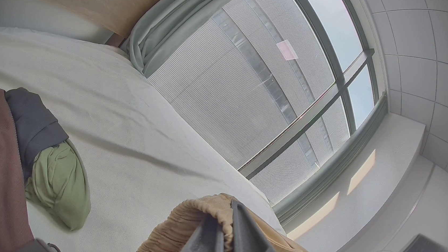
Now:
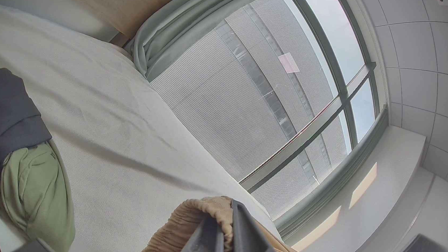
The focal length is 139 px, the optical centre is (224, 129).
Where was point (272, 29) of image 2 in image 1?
[268, 16]
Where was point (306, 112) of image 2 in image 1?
[307, 98]
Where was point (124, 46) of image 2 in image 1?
[120, 45]
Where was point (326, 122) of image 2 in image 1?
[324, 107]
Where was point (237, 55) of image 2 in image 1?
[236, 43]
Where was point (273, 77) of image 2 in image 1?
[270, 65]
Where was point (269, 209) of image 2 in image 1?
[269, 194]
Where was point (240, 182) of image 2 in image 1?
[240, 169]
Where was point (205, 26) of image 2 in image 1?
[198, 18]
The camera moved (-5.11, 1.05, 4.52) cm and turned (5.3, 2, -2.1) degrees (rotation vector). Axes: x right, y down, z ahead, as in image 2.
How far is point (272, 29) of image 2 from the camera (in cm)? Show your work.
Match in image 1: (268, 16)
Lens distortion: too large to triangulate
Depth by eye ≈ 105.7 cm
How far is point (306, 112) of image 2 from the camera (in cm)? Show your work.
Match in image 1: (307, 98)
Lens distortion: too large to triangulate
Depth by eye ≈ 137.4 cm
